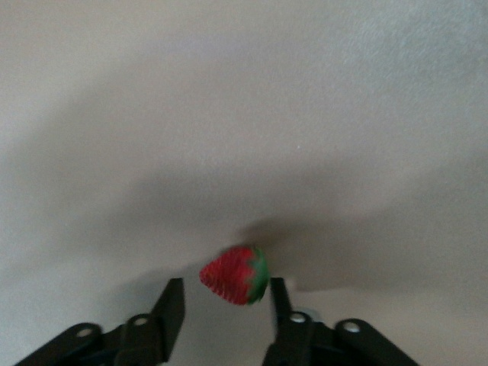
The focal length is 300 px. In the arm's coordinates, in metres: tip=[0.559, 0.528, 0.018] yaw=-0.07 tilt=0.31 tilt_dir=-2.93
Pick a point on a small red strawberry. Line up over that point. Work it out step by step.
Small red strawberry: at (238, 276)
Spot straight below the gripper: (226, 291)
Gap right in the image ≈ 0.011 m
Gap up in the image ≈ 0.017 m
Image right, in the arm's axes = (cos(yaw), sin(yaw)) = (cos(-0.07), sin(-0.07)) = (0.998, -0.070)
Image up, in the arm's axes = (-sin(yaw), cos(yaw)) = (0.070, 0.998)
Move = gap right * image right + gap up * image up = 0.011 * (0.998, -0.070) + 0.017 * (0.070, 0.998) = (0.012, 0.016) m
Goal = tip + move = (0.559, 0.528) + (0.012, 0.016) = (0.571, 0.544) m
Length of the move = sqrt(0.012^2 + 0.016^2) = 0.02000 m
Lined up before moving (within 0.02 m)? 0.02000 >= 0.02, so no
